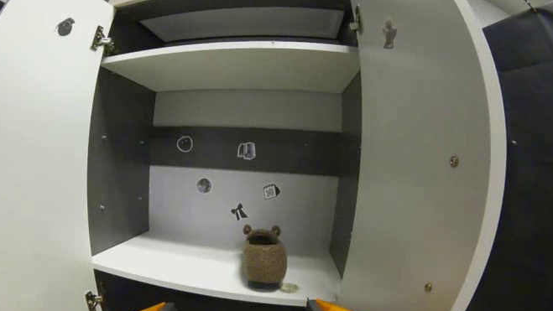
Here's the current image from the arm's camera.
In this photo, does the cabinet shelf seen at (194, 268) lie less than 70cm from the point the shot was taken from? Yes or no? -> yes
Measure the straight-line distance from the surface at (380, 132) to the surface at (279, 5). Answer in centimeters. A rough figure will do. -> 42cm
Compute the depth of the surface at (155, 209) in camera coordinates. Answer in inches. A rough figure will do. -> 26in
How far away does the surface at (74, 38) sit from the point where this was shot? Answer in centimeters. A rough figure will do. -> 33cm
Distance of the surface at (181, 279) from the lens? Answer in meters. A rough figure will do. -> 0.39m
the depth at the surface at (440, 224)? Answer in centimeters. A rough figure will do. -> 16cm
